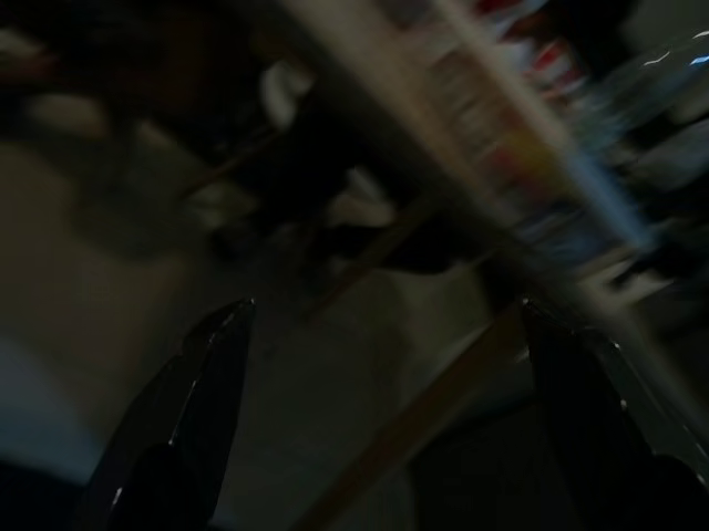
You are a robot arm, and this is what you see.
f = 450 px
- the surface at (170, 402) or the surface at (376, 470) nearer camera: The surface at (170, 402)
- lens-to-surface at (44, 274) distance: 83.0cm
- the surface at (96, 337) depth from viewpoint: 83.7cm
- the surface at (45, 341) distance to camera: 79.1cm
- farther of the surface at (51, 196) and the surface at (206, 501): The surface at (51, 196)
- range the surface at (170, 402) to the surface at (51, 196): 103.9cm
